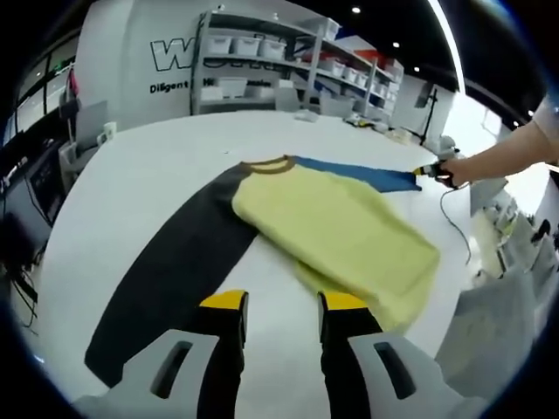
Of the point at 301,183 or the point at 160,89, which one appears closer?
the point at 301,183

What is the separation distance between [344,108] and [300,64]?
107.9 cm

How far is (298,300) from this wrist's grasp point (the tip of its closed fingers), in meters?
0.083

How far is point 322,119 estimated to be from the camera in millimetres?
1127

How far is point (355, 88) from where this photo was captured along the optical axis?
316.6 cm

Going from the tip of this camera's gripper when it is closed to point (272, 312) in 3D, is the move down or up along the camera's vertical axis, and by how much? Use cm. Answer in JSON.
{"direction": "down", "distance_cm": 5.8}

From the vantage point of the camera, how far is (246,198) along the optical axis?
280 mm

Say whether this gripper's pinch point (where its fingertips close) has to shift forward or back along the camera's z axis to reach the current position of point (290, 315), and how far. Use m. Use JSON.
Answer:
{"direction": "forward", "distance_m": 0.048}

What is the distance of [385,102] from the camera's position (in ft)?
12.244

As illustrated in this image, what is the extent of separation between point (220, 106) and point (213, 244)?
8.062 feet

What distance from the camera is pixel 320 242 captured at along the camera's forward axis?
0.840 ft

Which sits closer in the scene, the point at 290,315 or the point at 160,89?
the point at 290,315

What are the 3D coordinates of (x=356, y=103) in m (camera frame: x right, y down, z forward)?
(1.493, -2.142, 3.108)

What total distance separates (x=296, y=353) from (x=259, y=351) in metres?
0.035

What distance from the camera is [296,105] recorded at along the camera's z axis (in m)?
2.138

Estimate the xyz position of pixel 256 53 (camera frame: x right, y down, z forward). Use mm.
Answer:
(-307, -1781, 1555)

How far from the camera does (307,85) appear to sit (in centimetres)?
214.3

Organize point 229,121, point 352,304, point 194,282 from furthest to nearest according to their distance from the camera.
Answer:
point 229,121, point 194,282, point 352,304

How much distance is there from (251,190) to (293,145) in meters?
0.328

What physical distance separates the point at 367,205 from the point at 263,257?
0.786 feet

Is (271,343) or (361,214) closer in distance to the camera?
(271,343)

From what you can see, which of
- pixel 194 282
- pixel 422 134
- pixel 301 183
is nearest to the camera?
pixel 194 282

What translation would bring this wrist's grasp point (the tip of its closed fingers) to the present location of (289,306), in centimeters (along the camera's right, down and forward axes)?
(0.9, 5.5, 5.6)

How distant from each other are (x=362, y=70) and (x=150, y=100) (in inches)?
158.19

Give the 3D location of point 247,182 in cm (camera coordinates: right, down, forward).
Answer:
(-6.4, -4.9, 33.0)

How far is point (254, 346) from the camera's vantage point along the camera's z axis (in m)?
0.141

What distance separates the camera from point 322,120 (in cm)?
108.6
